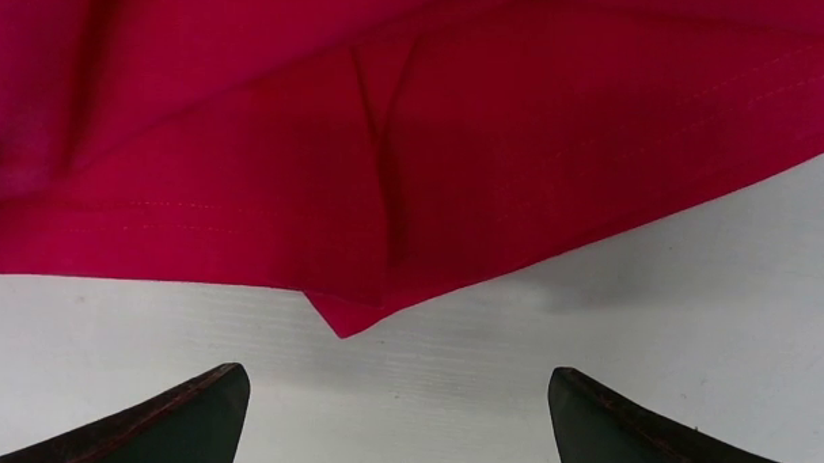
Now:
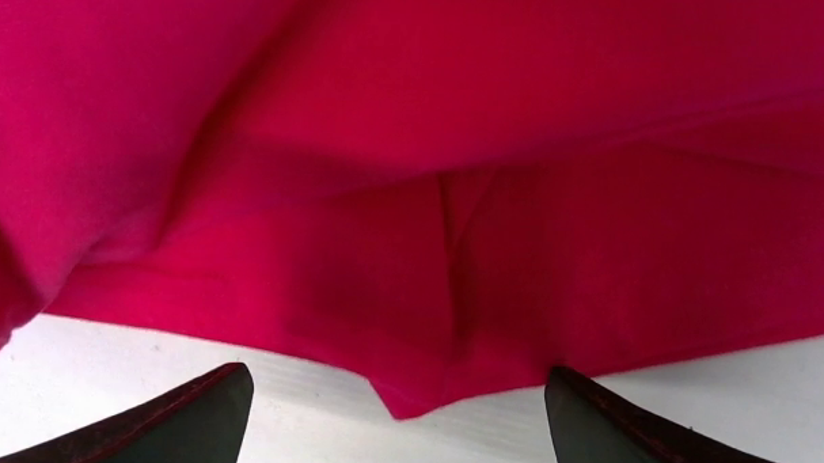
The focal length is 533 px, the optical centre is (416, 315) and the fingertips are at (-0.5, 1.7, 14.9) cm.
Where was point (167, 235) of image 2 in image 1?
[74, 159]
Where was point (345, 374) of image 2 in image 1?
[283, 297]
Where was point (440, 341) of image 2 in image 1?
[376, 245]
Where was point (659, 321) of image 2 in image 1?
[585, 194]
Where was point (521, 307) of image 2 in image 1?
[454, 197]
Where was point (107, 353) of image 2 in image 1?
[27, 314]
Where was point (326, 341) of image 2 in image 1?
[262, 262]
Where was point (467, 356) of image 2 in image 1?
[405, 258]
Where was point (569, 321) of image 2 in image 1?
[501, 205]
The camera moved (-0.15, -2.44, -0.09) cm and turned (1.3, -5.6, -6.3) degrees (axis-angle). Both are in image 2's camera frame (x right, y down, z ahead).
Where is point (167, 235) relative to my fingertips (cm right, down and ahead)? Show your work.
In image 1: (74, 159)
Lens distortion: small
Corrected for the turn = (74, 159) rotated by (-1.3, 5.6, 6.3) degrees = (162, 148)
Parallax in y = 148 - 235 = -87 px
Pixels from centre = 148 - 315 = -167 px
Depth = (focal length * move down - pixels from centre * move ahead) / parallax = (533 * (-2.44) - (-167) * (-0.09)) / (-87) = (-1300.52 - 15.03) / (-87) = -1315.55 / (-87) = 15.1 cm
Right of the camera = (x - centre x) * depth / focal length = (167 - 416) * 15.1 / 533 = -7.1 cm
Down from the camera = (y - centre y) * depth / focal length = (235 - 315) * 15.1 / 533 = -2.3 cm
From the fingertips = (right, down, depth) - fingertips = (-7.1, -2.3, 15.1) - (-0.5, 1.7, 14.9) = (-6.6, -4.0, 0.2) cm
Is that point where the fingertips would close? no
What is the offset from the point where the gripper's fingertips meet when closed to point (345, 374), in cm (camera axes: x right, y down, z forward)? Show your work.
In image 1: (283, 297)
Lens distortion: small
Corrected for the turn = (283, 297) rotated by (-1.3, 5.6, 6.3) degrees = (339, 298)
Parallax in y = 298 - 374 = -76 px
Pixels from centre = 298 - 315 = -17 px
Depth = (focal length * move down - pixels from centre * move ahead) / parallax = (533 * (-2.44) - (-17) * (-0.09)) / (-76) = (-1300.52 - 1.53) / (-76) = -1302.05 / (-76) = 17.1 cm
Right of the camera = (x - centre x) * depth / focal length = (345 - 416) * 17.1 / 533 = -2.3 cm
Down from the camera = (y - centre y) * depth / focal length = (374 - 315) * 17.1 / 533 = 1.9 cm
From the fingertips = (right, down, depth) - fingertips = (-2.3, 1.9, 17.1) - (-0.5, 1.7, 14.9) = (-1.8, 0.2, 2.2) cm
Is that point where the fingertips would close? maybe
